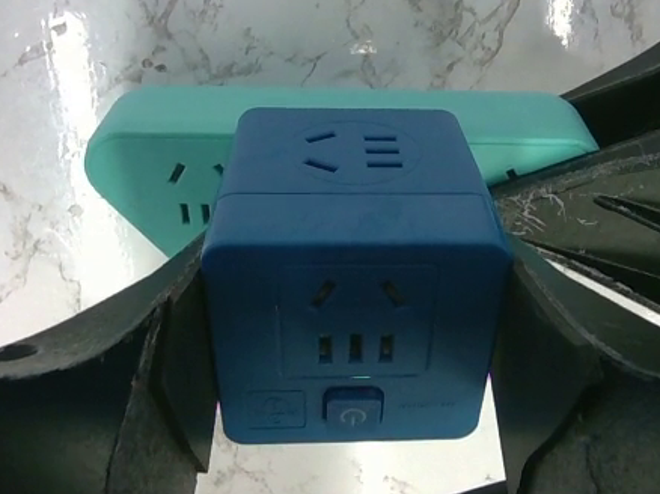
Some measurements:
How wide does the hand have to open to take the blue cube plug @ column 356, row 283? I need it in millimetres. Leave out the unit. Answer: 57
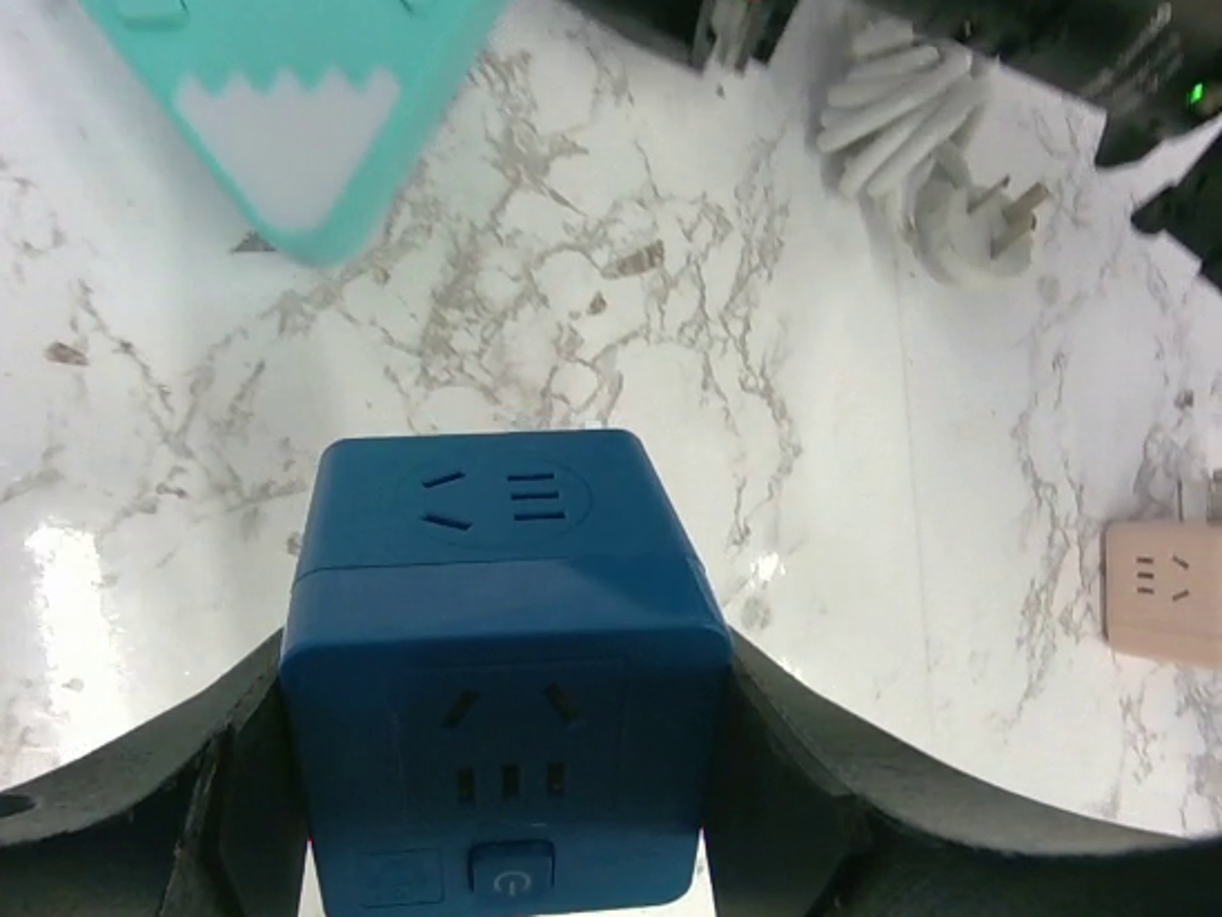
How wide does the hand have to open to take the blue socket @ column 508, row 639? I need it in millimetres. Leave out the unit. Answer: 58
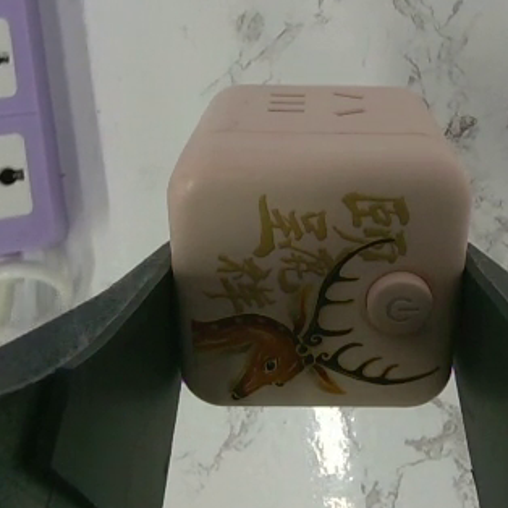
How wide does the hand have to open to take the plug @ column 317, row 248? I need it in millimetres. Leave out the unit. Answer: 55
